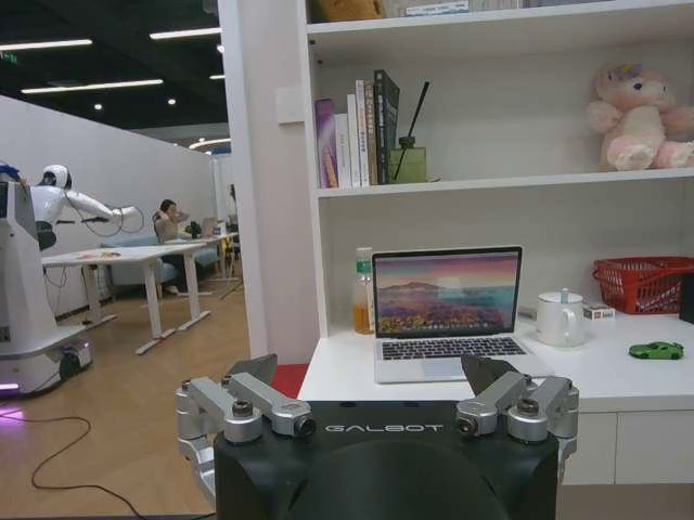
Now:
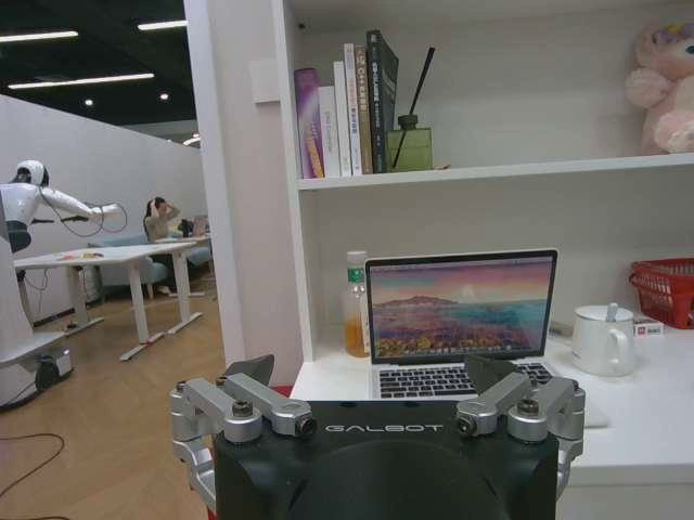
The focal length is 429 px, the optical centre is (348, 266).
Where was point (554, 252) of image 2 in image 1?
[519, 248]
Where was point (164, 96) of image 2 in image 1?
[171, 102]
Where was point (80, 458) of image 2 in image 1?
[106, 438]
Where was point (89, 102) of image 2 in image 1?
[98, 106]
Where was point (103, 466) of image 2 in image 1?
[128, 445]
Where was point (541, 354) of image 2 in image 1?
[511, 331]
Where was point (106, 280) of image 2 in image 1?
[118, 279]
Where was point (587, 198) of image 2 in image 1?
[557, 206]
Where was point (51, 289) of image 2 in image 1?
[69, 287]
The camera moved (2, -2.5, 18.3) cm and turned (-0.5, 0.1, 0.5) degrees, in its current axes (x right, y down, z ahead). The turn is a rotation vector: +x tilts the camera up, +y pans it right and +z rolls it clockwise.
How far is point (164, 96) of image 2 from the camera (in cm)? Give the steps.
Match in image 1: (171, 102)
Lens distortion: small
With the camera's turn undone = (171, 102) rotated by (0.5, -0.1, -0.5) degrees = (168, 99)
Parallax in x = 168 - 164 = 4 px, too small to triangulate
Depth ~ 579.2 cm
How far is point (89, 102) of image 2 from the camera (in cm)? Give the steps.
Match in image 1: (98, 106)
Lens distortion: small
With the camera's turn undone = (98, 106) rotated by (0.5, -0.1, -0.5) degrees = (95, 104)
Parallax in x = 95 - 89 = 6 px, too small to triangulate
Depth ~ 555.3 cm
